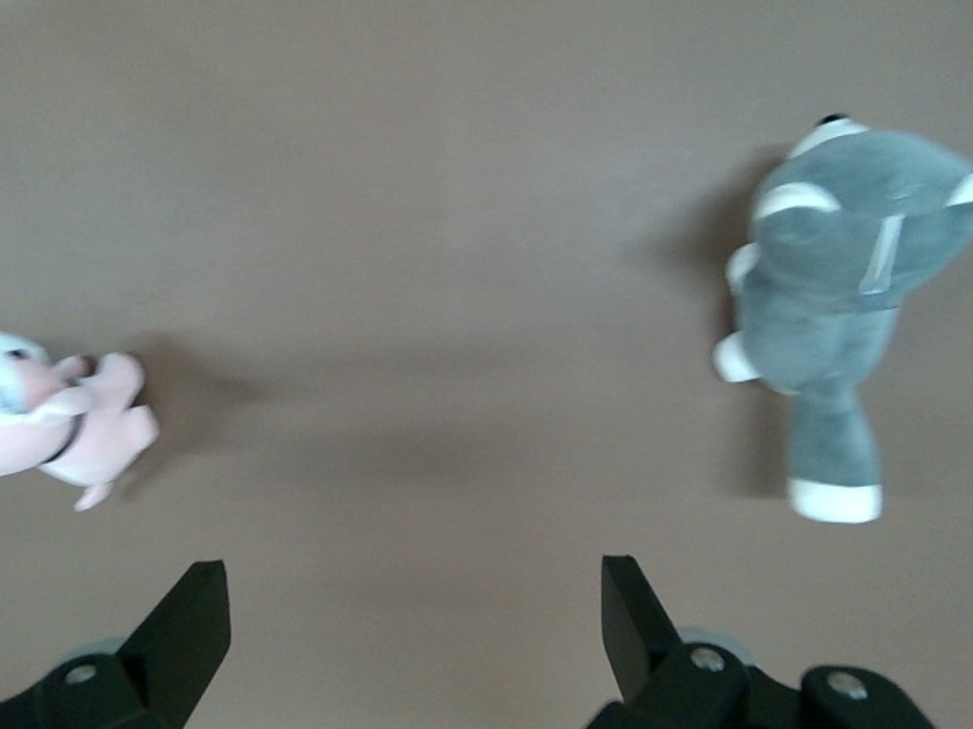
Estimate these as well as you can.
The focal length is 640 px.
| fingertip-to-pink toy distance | 17.0 inches |
